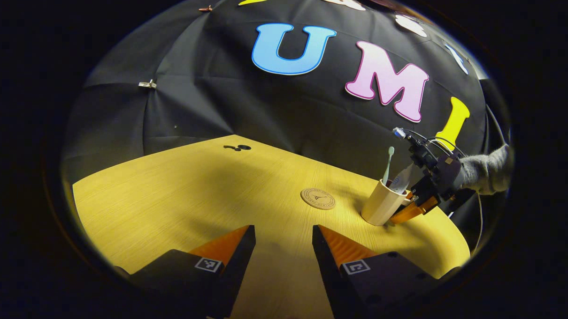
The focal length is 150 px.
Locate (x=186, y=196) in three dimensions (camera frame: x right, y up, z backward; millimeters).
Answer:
(-176, -76, -221)

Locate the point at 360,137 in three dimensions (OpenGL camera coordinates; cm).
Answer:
(31.1, 10.1, -54.8)

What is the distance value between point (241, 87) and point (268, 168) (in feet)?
1.364

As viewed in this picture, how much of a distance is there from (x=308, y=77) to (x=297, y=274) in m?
0.620

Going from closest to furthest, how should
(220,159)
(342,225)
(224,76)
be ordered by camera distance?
(342,225), (220,159), (224,76)

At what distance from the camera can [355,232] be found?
0.781 feet

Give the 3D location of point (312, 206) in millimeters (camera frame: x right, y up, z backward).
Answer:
(63, -116, -308)

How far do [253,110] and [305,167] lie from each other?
14.02 inches

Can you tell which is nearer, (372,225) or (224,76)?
(372,225)

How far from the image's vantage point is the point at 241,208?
245 millimetres

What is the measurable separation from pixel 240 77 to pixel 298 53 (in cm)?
26.7

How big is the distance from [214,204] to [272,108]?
0.497m

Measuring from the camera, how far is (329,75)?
45.6 cm

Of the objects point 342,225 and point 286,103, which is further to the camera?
point 286,103

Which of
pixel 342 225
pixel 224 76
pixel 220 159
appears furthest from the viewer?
pixel 224 76

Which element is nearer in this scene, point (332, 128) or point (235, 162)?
point (235, 162)

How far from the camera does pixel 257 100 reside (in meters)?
0.583

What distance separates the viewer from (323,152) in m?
0.642

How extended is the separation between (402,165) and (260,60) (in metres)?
0.795

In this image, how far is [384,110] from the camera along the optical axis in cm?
45.6

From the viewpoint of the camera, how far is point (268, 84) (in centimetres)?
52.6

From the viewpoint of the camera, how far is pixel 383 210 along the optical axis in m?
0.261

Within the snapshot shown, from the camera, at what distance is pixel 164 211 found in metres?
0.167
